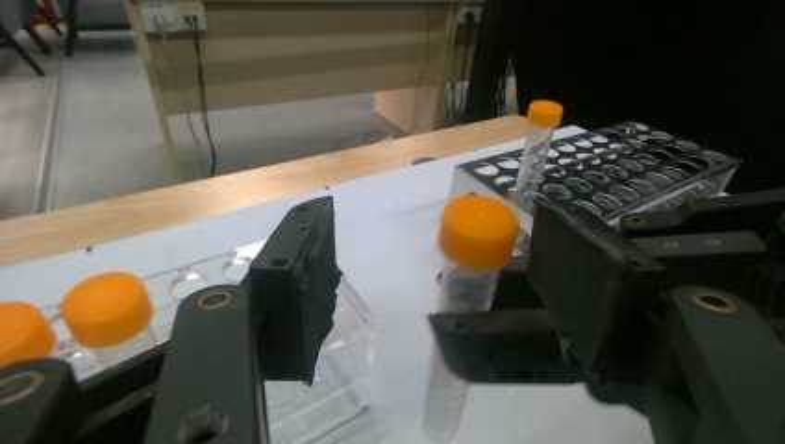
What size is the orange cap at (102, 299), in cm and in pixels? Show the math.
Actual size ≈ 2.2 cm
Edge pixels: (91, 277), (123, 342)
Apparent size = √((123 - 91)² + (342 - 277)²) = 72 px
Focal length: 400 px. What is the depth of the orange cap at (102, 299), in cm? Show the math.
Distance = focal length · actual size / apparent size = 400 · 2.2 / 72 = 12.2 cm
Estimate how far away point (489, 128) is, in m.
0.606
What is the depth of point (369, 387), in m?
0.230
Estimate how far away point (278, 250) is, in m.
0.076
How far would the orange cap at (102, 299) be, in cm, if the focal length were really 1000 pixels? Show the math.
Distance = focal length · actual size / apparent size = 1000 · 2.2 / 72 = 30.6 cm
